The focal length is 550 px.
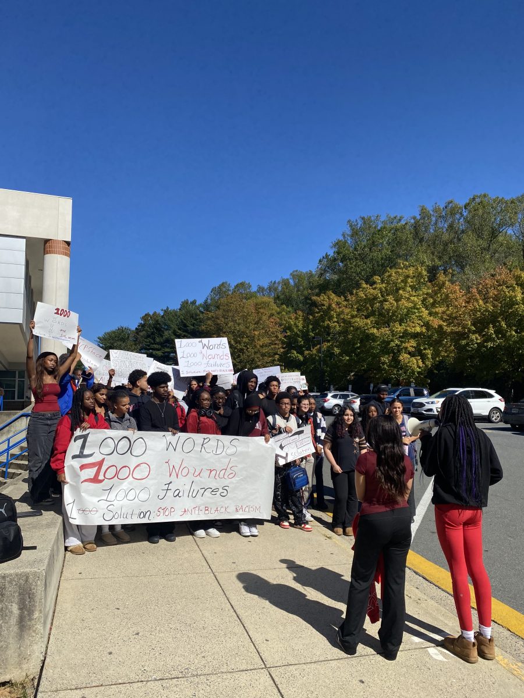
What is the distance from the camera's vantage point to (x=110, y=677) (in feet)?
10.7

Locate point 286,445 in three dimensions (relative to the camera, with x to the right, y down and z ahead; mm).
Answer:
(292, 1172, 6648)

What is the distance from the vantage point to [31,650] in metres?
3.34

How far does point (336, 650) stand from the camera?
376cm

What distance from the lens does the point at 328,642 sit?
12.6ft

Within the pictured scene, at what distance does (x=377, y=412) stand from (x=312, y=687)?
3.74 metres

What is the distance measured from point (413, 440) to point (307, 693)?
10.7 feet

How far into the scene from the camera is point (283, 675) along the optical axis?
3.39m

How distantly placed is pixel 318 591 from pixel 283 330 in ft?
199

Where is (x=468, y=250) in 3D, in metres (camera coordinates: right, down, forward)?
(21.03, -10.00, 56.03)

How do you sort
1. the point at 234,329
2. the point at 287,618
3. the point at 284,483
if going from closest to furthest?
the point at 287,618
the point at 284,483
the point at 234,329

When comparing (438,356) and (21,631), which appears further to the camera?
(438,356)

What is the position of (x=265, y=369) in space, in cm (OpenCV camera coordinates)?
(7, 42, 1155)

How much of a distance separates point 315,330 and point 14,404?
3165cm

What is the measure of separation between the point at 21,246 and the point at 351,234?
4997 centimetres

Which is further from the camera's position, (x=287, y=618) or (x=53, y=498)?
(x=53, y=498)

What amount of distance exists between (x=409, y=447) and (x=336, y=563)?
1.59m

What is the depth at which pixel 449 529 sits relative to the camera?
3.88 metres

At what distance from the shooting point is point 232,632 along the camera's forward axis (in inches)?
153

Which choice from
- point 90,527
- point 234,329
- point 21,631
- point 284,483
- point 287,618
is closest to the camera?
point 21,631

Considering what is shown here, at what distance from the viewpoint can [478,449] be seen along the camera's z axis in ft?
12.8

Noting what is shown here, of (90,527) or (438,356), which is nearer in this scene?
(90,527)

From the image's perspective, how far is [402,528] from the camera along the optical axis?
3.65 m
